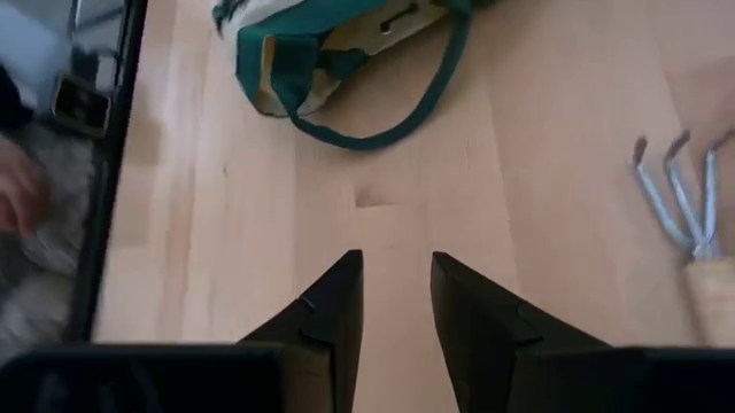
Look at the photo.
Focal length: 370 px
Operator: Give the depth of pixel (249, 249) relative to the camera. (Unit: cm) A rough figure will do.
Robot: 27 centimetres
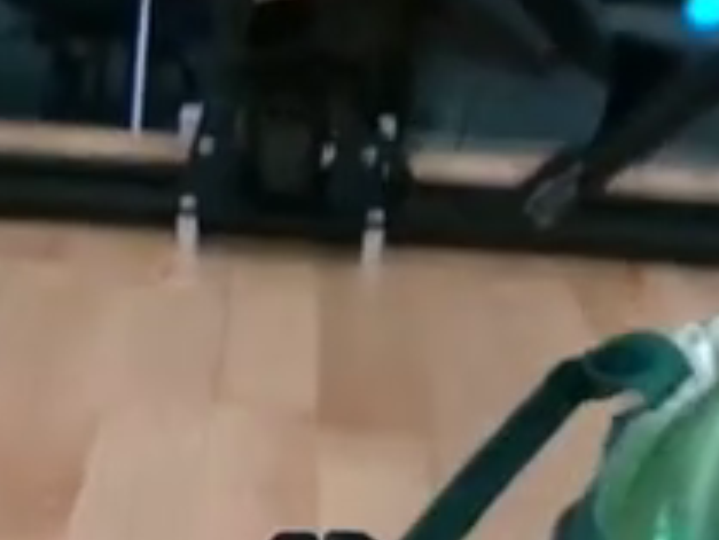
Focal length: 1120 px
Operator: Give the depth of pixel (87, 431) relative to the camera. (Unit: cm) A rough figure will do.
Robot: 47 centimetres
